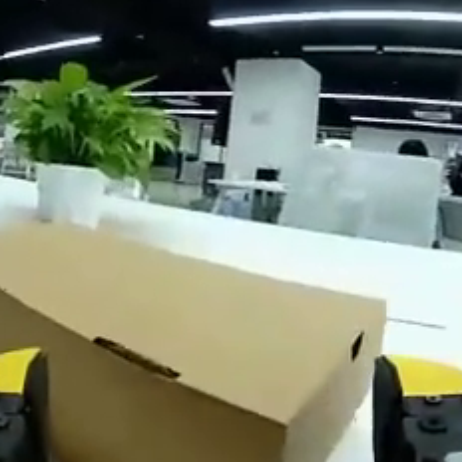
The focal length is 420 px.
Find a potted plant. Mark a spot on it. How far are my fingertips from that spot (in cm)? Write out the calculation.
Where the fingertips would meet: at (232, 341), depth ≈ 12.8 cm
Potted plant: at (86, 132), depth ≈ 77.9 cm
Forward = object depth - fingertip depth = 77.9 - 12.8 = 65.1 cm
Right of the fingertips ≈ -22.3 cm
Down from the fingertips ≈ -12.8 cm
Straight-line distance = √(forward² + right² + down²) = √(65.1² + (-22.3)² + (-12.8)²) = 70.0 cm
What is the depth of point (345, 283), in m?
0.60
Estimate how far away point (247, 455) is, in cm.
11.2
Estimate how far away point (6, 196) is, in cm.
117.0
